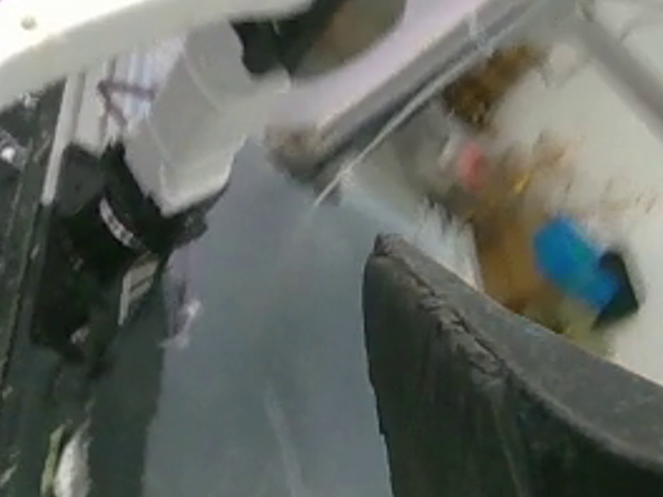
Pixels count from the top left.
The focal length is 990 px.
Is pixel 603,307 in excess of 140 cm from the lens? Yes.
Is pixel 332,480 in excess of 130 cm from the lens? No.
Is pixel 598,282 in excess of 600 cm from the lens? No.
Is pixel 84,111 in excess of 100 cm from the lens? No.
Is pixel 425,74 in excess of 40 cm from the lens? Yes.
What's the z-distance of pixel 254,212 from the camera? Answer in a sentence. From the lens, pixel 254,212 is about 92.1 cm away.
